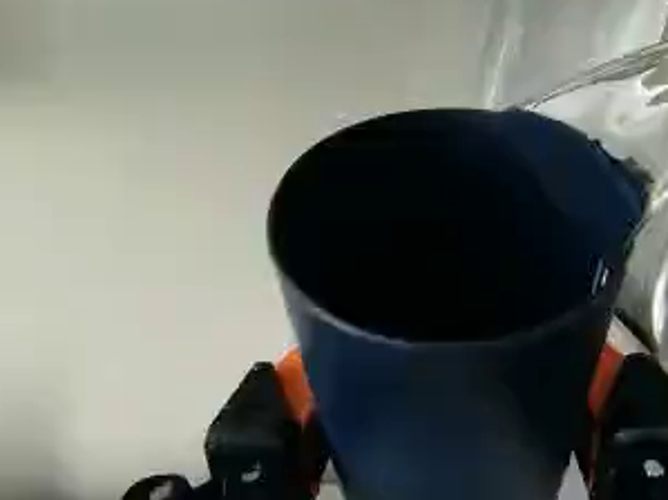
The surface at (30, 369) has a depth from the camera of 488 mm.
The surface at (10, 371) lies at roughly 487 mm from the camera.
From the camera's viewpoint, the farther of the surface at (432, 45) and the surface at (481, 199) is the surface at (432, 45).
